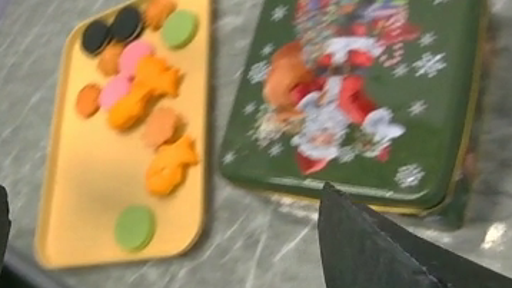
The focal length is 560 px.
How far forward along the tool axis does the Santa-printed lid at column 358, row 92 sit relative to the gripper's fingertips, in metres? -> That'd be 0.185 metres.
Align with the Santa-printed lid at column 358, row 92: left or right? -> Hmm, right.
